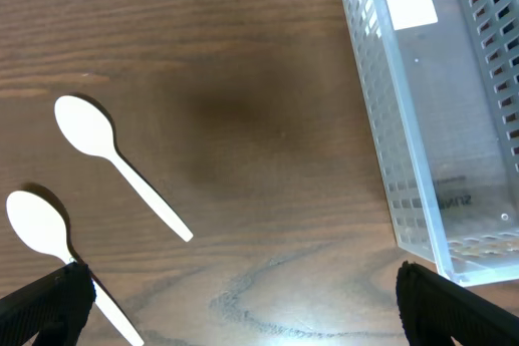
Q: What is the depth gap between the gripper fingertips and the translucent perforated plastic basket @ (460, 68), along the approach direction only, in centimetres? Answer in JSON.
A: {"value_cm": 22.4}
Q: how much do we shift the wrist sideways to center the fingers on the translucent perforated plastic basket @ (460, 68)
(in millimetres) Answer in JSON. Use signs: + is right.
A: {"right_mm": 194}
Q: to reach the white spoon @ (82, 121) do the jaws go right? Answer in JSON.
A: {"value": false}
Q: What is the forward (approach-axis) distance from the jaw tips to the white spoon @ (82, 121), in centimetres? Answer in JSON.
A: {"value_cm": 21.2}
